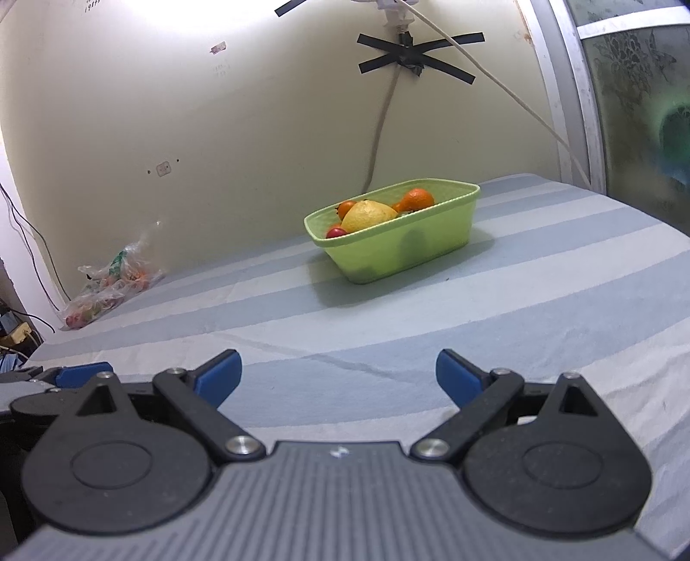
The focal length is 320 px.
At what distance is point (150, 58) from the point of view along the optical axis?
0.451m

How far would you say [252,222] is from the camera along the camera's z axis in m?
0.589

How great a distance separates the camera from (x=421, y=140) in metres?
0.500

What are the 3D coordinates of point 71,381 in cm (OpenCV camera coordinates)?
(-20.2, 7.8, 17.6)

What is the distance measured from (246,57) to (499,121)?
45.5 cm

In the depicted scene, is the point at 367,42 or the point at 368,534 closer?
the point at 368,534

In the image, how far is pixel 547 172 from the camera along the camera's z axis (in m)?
0.494

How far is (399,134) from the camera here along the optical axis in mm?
500

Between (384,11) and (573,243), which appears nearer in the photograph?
(573,243)

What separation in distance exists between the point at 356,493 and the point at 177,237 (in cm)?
67.1

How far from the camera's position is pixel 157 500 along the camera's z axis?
3.5 centimetres

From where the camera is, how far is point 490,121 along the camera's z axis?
18.53 inches

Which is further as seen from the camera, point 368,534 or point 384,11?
point 384,11

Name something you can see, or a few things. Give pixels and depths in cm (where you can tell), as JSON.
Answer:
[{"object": "big yellow citrus fruit", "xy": [367, 215], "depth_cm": 30.6}, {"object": "clear plastic bag", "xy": [110, 281]}, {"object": "wall", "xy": [449, 108], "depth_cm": 47.0}, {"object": "light green basket", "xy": [431, 242], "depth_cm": 28.9}]

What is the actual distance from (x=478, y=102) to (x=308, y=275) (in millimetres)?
415

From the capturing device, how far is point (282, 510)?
39mm

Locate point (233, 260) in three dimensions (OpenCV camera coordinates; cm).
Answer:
(-18.7, -3.4, 56.5)

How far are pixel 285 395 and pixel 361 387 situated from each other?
0.171 feet
